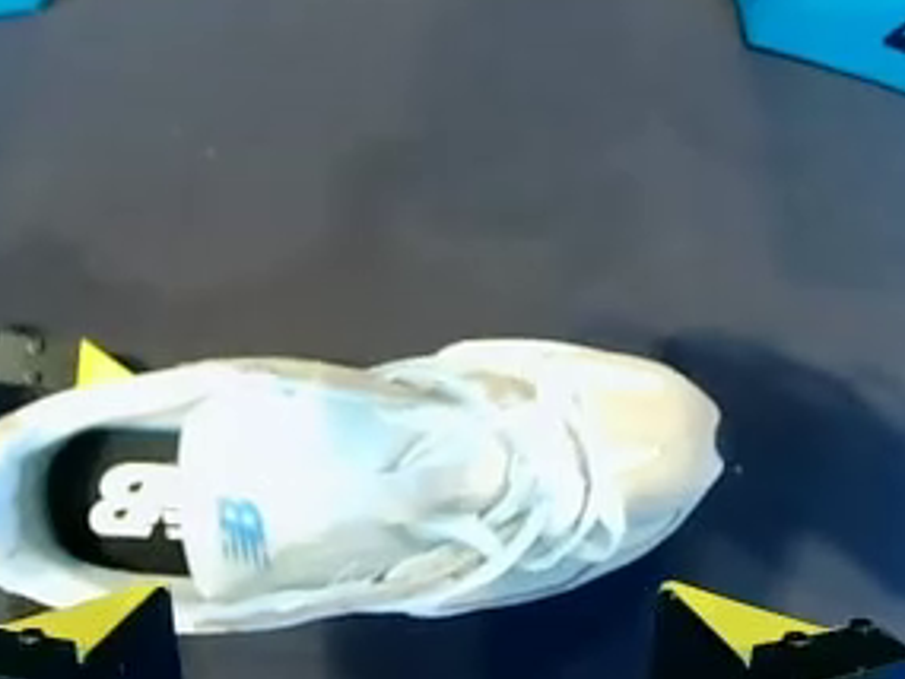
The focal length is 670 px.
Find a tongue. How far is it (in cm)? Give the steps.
Pixel: (312, 474)
Endpoints: (181, 502), (502, 461)
Span in pixels = sqrt((502 - 181)^2 + (502 - 461)^2) = 324 px
Actual span: about 9.6 cm
Depth = focal length * actual span / span in pixels = 670 * 9.6 / 324 = 19.9 cm
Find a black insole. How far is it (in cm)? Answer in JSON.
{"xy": [112, 521], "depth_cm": 23.3}
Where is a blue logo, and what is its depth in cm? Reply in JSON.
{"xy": [239, 525], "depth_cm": 18.6}
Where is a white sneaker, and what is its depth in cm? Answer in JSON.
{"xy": [487, 474], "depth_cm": 19.8}
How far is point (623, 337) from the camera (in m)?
0.304
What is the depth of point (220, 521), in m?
0.184
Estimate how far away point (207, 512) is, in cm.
18.3
